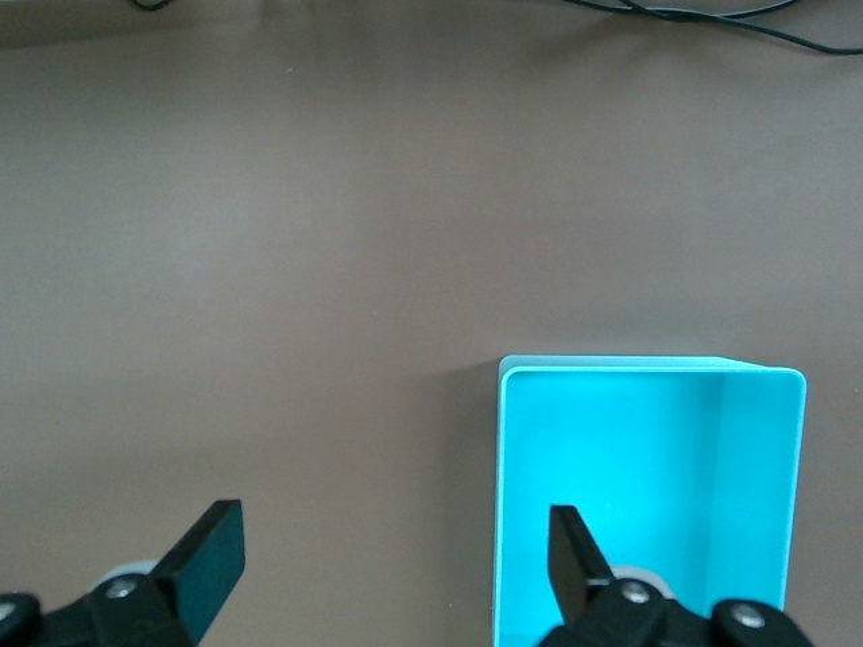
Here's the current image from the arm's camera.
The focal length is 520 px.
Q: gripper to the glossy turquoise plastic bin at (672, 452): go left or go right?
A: right
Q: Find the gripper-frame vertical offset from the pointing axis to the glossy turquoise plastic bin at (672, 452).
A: down by 4.2 in
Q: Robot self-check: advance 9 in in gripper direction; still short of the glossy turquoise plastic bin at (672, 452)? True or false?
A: true
